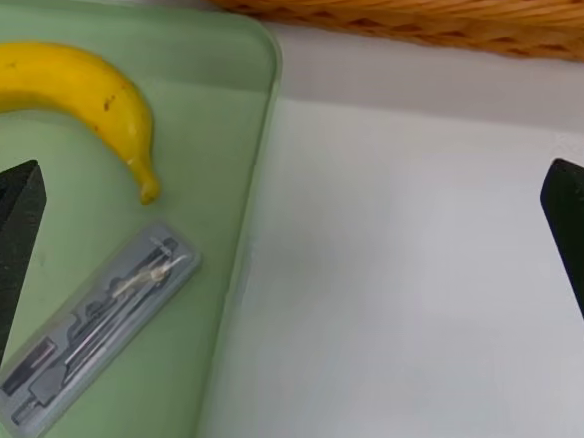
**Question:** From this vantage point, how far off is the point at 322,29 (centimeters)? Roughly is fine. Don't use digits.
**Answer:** thirty-seven centimetres

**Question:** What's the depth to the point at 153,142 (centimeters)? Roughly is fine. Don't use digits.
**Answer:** thirty-six centimetres

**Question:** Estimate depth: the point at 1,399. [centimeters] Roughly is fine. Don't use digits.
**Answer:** thirty-one centimetres

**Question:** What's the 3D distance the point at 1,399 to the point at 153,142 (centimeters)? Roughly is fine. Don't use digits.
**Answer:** fifteen centimetres

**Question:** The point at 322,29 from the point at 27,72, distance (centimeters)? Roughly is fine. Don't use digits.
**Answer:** seventeen centimetres

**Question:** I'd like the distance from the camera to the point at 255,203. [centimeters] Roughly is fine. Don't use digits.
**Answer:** thirty-four centimetres

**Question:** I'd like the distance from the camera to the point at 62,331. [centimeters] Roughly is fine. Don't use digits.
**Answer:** thirty-two centimetres

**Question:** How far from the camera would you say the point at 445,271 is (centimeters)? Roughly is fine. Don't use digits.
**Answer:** thirty-three centimetres

